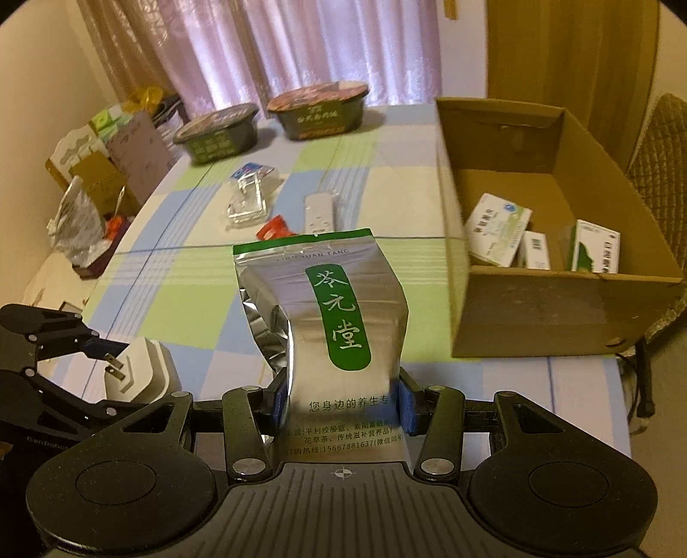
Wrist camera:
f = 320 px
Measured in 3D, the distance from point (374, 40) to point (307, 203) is 49.4 inches.
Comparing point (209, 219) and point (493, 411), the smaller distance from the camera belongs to point (493, 411).
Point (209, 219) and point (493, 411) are 21.2 inches apart.
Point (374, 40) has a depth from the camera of 44.3 inches.
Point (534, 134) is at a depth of 15.0 inches.
